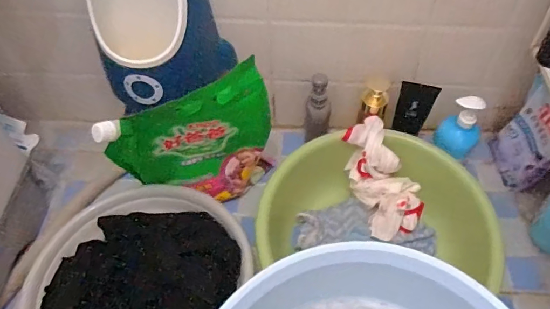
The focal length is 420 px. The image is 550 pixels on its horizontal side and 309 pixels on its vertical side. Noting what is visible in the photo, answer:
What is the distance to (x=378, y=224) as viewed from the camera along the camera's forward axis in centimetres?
79.6

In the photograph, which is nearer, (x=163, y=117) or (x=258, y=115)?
(x=163, y=117)

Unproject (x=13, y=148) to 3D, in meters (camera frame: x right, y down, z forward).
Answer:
(-0.454, -0.011, 0.770)

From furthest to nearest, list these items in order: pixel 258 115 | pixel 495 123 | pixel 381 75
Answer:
pixel 495 123 → pixel 381 75 → pixel 258 115

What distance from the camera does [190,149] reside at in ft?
2.54

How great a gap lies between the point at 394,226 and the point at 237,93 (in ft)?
1.27

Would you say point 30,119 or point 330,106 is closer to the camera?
point 330,106

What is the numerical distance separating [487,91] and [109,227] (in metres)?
0.82

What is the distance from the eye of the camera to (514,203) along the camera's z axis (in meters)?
0.88

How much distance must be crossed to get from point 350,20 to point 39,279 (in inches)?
27.12

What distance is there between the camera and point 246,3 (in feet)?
2.47

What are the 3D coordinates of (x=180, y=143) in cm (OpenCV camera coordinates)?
(-16.5, -2.0, 75.6)

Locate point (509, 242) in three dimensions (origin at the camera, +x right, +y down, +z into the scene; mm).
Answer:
(511, 193, 884)

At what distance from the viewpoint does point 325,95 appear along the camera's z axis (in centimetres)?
84.7

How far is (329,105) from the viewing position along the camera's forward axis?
87.5cm

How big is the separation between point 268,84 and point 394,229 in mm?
403

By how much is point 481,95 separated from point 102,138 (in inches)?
29.69

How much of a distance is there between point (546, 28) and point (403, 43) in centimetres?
24.3

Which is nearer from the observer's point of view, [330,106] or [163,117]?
[163,117]

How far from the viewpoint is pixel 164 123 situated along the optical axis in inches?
27.68

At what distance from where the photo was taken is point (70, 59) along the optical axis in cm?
92.2

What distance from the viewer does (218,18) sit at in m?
0.78

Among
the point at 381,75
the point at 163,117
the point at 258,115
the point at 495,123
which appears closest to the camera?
the point at 163,117
